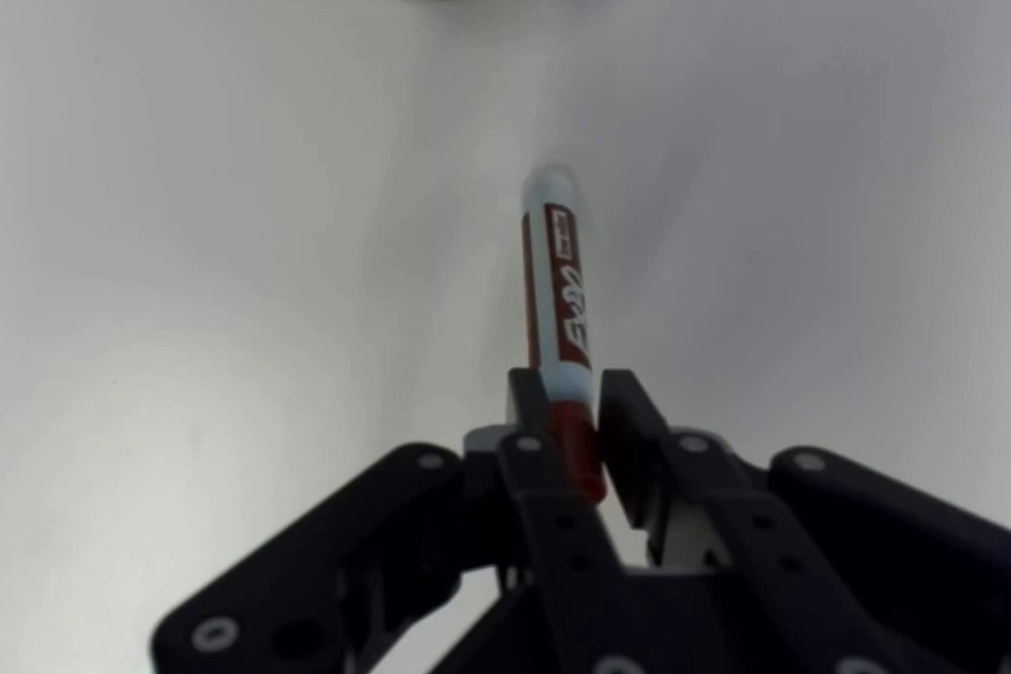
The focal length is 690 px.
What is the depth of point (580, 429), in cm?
16.4
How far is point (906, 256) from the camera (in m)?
0.256
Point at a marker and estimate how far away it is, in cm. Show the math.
Pixel: (556, 326)
Opposite edges: (527, 338), (586, 333)
Span in pixels = √((586 - 527)² + (338 - 333)²) = 59 px
Actual span ≈ 1.6 cm
Depth = focal length · actual span / span in pixels = 690 · 1.6 / 59 = 18.7 cm
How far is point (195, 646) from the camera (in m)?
0.080
